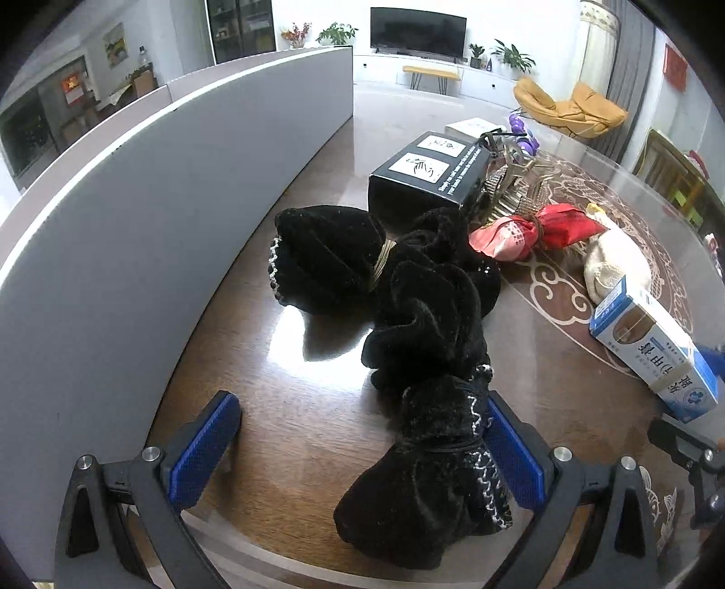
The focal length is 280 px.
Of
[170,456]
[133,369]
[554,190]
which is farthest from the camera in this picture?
[554,190]

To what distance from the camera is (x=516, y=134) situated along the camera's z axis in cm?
24.4

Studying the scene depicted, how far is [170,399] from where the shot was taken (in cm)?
11.7

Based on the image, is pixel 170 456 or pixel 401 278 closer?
pixel 170 456

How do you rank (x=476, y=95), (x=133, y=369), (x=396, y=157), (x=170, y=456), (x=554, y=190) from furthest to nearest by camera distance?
(x=476, y=95)
(x=554, y=190)
(x=396, y=157)
(x=133, y=369)
(x=170, y=456)

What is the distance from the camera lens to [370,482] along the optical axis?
79 mm

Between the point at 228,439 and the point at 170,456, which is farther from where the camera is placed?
the point at 228,439

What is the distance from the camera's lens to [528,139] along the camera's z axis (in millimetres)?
246

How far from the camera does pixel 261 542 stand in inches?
3.33

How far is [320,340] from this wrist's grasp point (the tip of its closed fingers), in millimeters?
28

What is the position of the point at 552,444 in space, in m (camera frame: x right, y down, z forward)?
(0.099, 0.066, 0.103)

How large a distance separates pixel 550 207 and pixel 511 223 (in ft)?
0.150

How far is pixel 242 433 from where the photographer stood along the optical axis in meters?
0.112

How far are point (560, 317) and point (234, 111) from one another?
22.4 cm

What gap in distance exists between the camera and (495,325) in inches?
5.50

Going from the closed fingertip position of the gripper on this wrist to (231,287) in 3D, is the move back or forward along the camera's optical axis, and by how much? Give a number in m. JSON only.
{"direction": "forward", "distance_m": 0.024}

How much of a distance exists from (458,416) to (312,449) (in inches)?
2.51

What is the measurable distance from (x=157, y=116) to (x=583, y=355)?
0.812 ft

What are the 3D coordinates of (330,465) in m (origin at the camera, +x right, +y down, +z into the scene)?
(-0.010, 0.064, 0.105)

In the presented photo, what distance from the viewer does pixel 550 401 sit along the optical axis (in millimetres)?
115

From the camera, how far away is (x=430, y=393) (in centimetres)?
8.9

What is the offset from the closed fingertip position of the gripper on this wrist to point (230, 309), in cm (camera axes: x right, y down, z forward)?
(-7.0, -3.7, 1.6)

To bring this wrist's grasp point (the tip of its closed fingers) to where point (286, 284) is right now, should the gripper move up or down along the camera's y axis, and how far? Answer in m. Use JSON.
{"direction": "up", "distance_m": 0.046}

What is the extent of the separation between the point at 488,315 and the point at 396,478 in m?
0.104

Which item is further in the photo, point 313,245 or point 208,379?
point 208,379

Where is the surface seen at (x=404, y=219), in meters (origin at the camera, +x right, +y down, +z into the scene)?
(0.031, -0.059, 0.168)

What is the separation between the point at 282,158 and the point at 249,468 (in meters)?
0.196
